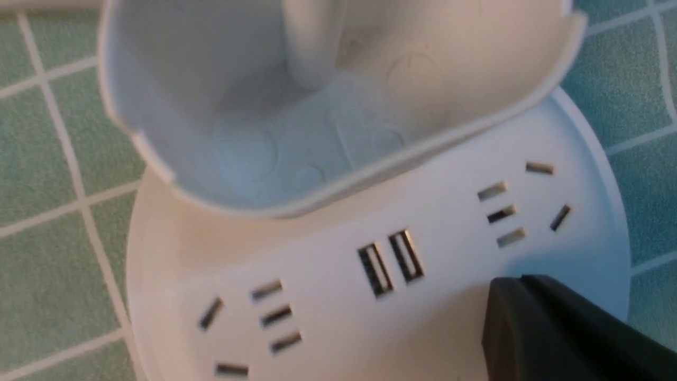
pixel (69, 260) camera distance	11 centimeters.
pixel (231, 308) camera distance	9 centimeters.
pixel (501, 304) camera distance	9 centimeters.
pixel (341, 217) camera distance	9 centimeters.
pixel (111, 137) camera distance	11 centimeters.
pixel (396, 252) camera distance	9 centimeters.
